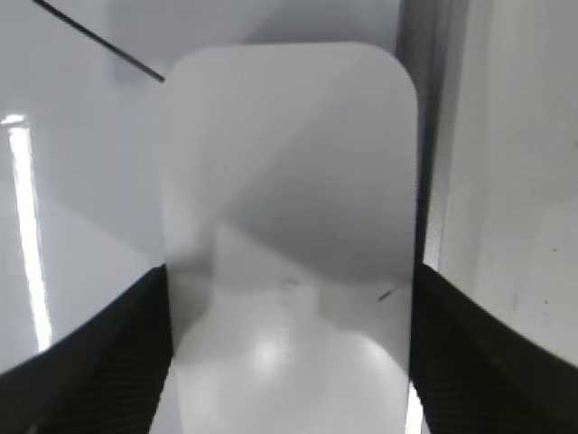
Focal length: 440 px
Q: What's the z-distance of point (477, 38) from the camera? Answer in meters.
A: Somewhere near 0.129 meters.
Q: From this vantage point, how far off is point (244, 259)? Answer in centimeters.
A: 10.8 centimeters from the camera.
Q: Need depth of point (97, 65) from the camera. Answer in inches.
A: I'd estimate 5.2 inches.
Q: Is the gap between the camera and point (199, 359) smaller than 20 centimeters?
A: Yes
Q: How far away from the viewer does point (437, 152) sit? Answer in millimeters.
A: 136 millimeters, roughly.
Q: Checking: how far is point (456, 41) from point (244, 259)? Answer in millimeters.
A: I'd say 86 millimeters.
